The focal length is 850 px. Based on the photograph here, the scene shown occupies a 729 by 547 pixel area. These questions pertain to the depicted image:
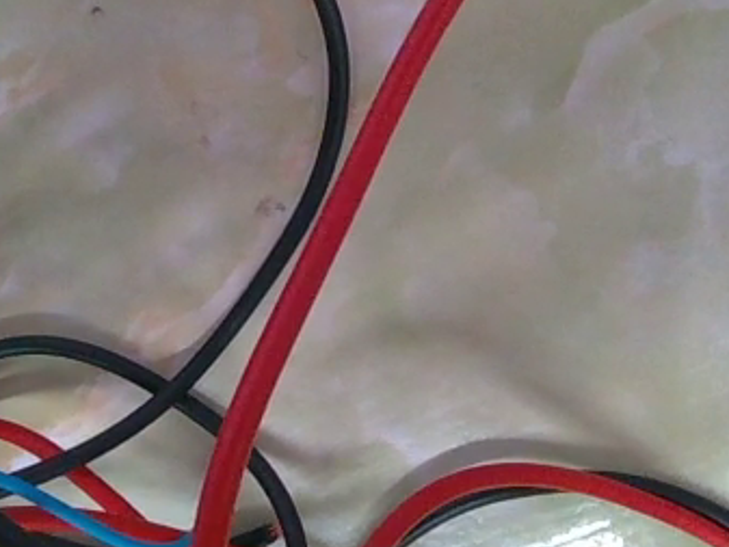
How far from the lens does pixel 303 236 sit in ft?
0.441

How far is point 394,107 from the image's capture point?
0.128 meters

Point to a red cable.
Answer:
(319, 277)

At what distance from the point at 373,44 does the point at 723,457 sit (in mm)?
83

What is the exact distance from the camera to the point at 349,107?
0.130 metres

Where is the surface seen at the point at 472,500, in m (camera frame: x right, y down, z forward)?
(0.017, 0.036, 0.139)

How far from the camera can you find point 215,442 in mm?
140

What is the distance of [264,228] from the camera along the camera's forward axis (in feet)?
0.441

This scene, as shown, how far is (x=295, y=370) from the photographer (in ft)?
0.453

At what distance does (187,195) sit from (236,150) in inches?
0.44

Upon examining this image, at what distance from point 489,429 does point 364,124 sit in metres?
0.052

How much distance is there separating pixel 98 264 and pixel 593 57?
0.278ft

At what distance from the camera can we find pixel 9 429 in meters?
0.140

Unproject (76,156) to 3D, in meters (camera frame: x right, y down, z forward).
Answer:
(-0.047, -0.019, 0.134)

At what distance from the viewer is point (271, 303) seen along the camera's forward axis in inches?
5.38
